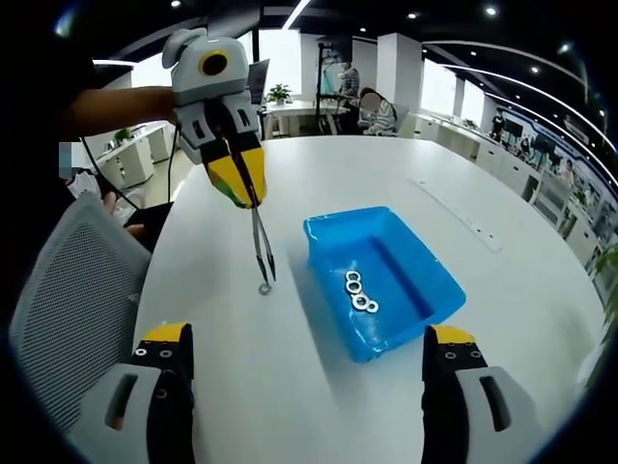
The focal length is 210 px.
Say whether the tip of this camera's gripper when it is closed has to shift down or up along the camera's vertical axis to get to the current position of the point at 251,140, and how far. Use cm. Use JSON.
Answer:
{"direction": "up", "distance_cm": 14.6}

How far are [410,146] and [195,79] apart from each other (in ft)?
2.892

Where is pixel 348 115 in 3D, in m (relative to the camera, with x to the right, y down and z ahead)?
(0.452, -1.451, 2.121)

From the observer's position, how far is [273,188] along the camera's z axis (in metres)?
0.414

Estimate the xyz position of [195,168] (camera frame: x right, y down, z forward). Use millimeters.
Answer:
(-357, -211, 540)

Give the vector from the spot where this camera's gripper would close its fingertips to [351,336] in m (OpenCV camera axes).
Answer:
(0.032, 0.025, 0.034)

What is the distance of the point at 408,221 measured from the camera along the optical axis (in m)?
0.332

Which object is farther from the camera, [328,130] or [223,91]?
[328,130]

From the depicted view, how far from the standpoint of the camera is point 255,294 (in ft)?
0.728

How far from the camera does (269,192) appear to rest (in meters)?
0.401

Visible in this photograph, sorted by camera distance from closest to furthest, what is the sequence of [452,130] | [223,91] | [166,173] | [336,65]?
[223,91] < [336,65] < [452,130] < [166,173]

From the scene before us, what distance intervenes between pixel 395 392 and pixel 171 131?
477.5cm

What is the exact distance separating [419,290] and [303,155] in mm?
503

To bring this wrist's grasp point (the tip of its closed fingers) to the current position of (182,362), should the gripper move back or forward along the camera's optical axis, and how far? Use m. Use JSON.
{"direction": "back", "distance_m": 0.064}

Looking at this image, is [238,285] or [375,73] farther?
[375,73]

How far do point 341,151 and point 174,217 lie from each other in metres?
0.521

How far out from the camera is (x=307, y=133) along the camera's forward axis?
266.1 centimetres

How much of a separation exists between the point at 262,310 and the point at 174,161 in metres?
3.954

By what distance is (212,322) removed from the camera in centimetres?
19.0

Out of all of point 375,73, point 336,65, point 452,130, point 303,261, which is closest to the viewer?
point 303,261

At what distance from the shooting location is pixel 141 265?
0.240m

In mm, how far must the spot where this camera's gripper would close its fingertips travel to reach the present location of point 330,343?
70

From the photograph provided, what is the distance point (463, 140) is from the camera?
2224 millimetres

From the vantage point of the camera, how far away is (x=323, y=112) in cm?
192.8

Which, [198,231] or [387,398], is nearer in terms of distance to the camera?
[387,398]

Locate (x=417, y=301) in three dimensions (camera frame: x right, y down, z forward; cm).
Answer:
(12.5, 7.6, 20.7)

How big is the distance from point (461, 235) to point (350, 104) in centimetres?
226.9
